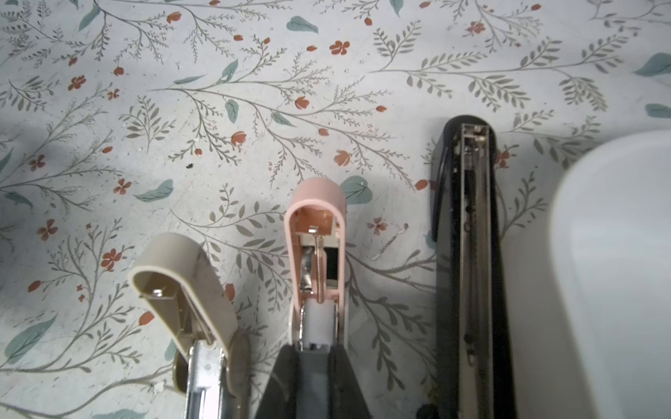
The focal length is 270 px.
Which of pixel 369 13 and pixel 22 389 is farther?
pixel 369 13

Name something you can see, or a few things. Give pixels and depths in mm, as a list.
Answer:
- flat grey staple strip [311,392]: 85 mm
- black stapler [473,265]: 124 mm
- beige stapler [191,290]: 87 mm
- pink stapler [315,224]: 98 mm

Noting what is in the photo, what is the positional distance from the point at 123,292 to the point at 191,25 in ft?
0.751

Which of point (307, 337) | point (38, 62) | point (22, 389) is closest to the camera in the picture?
point (307, 337)

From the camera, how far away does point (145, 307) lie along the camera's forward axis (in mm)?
146

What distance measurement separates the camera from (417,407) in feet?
0.415

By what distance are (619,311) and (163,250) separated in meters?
0.201

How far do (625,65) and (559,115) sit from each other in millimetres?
63

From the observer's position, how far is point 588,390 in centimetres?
7.6

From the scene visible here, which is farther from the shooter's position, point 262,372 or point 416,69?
point 416,69

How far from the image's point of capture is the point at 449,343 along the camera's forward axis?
117mm

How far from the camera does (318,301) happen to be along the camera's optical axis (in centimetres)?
11.1

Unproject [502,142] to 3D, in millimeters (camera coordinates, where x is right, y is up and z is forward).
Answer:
(105, 40, 179)

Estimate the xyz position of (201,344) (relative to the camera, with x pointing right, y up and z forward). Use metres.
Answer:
(-0.061, -0.058, 0.117)

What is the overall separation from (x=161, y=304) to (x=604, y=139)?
10.00 inches

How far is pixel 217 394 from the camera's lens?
112 mm

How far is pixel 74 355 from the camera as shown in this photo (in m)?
0.137

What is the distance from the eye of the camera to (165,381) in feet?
0.431
